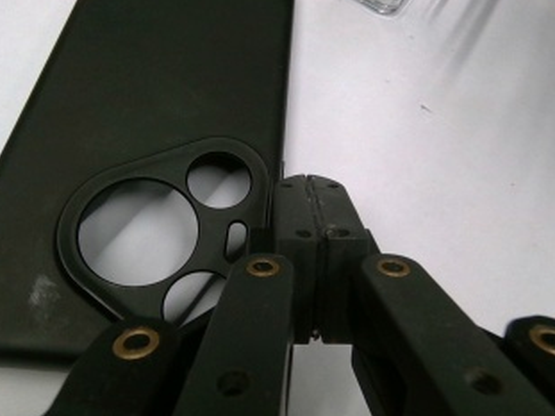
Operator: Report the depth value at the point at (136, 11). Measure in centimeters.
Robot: 13.8
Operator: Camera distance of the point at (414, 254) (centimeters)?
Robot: 12.4
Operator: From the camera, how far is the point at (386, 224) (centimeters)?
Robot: 12.8
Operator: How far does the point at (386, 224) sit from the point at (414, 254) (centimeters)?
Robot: 1.3
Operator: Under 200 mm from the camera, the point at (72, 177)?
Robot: Yes
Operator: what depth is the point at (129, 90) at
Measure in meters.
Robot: 0.123
